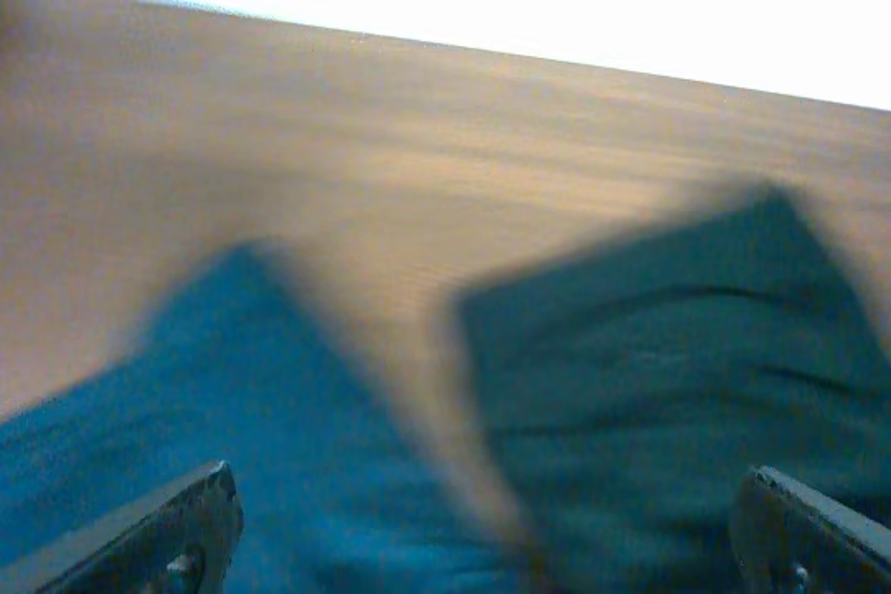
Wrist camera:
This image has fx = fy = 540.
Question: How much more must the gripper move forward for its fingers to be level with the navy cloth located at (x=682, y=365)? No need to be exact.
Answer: That'd be 25cm.

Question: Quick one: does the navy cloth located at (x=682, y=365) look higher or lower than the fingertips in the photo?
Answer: In the photo, the navy cloth located at (x=682, y=365) appears higher than the fingertips.

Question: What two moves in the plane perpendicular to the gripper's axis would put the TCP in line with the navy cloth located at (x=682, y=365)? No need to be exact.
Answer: The gripper should go 14cm right and 13cm down.

